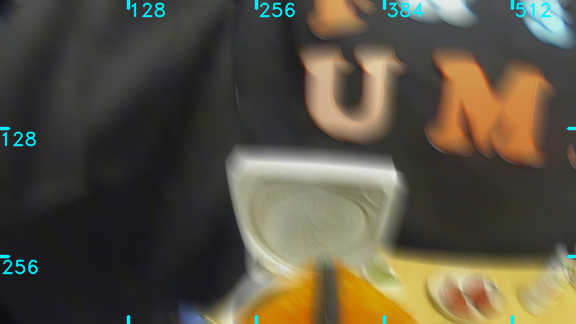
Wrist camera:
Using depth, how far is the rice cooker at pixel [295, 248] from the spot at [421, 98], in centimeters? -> Approximately 55.9 centimeters.
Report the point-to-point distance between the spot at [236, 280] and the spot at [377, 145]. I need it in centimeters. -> Approximately 110.1 centimeters.
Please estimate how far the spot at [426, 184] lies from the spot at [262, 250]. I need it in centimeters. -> Approximately 51.8 centimeters.
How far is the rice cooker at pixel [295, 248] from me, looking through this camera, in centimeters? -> Approximately 41.4 centimeters.
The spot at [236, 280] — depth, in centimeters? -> Approximately 122.6 centimeters.
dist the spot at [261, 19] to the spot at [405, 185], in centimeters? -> Approximately 92.6 centimeters.
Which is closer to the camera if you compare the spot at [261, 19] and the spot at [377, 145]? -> The spot at [377, 145].
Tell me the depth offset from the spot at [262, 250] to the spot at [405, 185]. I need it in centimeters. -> Approximately 26.4 centimeters.
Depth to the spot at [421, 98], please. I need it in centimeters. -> Approximately 61.4 centimeters.
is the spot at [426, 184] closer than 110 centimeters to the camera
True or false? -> True.
